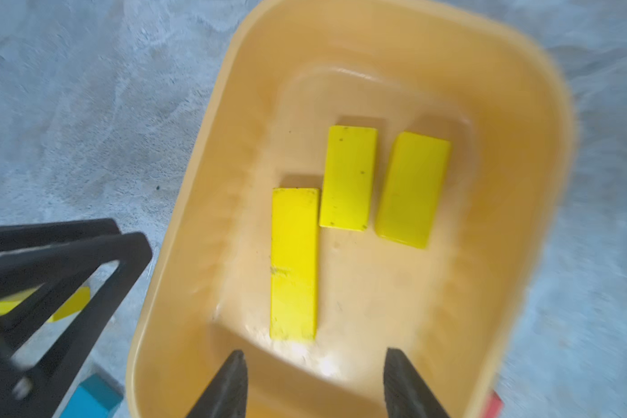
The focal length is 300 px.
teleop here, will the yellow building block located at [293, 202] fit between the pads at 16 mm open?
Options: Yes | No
No
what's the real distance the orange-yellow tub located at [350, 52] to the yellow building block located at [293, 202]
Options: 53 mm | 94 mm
94 mm
